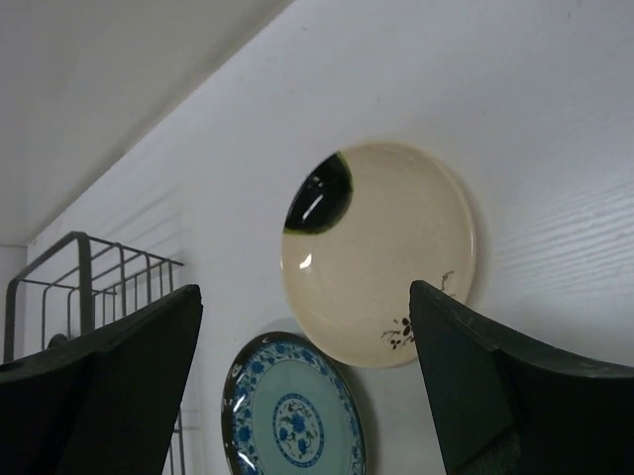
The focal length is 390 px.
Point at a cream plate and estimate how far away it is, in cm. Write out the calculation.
Pixel: (379, 220)
Opposite edges: (378, 142), (378, 366)
Size in the image = 366 − 142 = 224 px
True size ≈ 15.6 cm
Depth = focal length × true size / size in the image = 390 × 15.6 / 224 = 27.2 cm
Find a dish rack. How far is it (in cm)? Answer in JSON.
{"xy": [86, 286], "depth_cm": 32.5}
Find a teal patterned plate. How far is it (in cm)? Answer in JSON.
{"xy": [289, 411], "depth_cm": 31.2}
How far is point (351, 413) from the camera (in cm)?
26.8
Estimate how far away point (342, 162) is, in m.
0.293
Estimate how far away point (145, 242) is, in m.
0.503
